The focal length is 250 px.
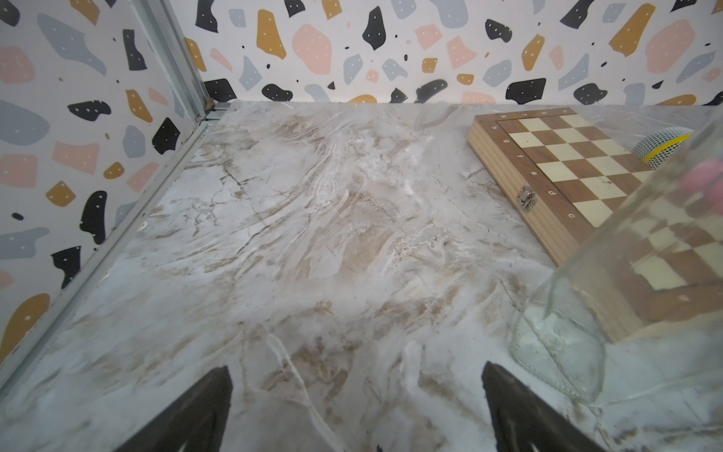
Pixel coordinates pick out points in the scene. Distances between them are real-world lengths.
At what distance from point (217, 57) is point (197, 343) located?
39.3 centimetres

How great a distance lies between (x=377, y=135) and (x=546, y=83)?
0.957 feet

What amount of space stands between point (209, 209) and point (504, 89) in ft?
1.48

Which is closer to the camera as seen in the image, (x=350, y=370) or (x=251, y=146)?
(x=350, y=370)

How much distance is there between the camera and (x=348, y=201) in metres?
0.26

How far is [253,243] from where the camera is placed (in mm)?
227

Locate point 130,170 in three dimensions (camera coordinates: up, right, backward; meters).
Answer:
(0.078, -0.288, -0.322)

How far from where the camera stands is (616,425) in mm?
143

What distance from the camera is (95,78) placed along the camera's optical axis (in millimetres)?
279

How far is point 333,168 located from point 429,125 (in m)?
0.15

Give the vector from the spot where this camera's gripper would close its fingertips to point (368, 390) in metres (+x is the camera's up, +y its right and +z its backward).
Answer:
(-0.039, 0.007, -0.061)

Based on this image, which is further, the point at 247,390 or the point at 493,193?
the point at 493,193

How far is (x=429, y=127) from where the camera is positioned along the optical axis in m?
0.34

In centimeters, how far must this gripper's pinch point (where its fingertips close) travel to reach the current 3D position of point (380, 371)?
7.6

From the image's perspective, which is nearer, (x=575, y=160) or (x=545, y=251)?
(x=545, y=251)

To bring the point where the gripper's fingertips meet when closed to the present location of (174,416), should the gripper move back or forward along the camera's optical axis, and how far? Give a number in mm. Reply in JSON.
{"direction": "back", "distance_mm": 25}

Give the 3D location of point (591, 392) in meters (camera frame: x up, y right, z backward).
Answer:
(-0.089, 0.142, -0.153)

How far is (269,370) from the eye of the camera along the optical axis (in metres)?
0.16

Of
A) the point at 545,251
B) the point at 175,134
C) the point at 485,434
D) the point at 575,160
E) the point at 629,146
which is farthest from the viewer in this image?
the point at 175,134

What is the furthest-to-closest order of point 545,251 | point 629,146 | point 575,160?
point 629,146, point 575,160, point 545,251

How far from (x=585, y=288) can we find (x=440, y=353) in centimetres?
11.7

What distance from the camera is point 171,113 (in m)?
0.38

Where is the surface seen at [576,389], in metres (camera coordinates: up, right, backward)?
(-0.088, 0.134, -0.153)

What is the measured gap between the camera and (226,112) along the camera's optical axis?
375 mm

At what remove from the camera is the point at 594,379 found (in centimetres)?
15.6

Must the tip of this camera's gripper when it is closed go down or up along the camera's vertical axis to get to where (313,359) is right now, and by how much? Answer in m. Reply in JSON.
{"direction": "down", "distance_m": 0.027}

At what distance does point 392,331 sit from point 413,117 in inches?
11.36
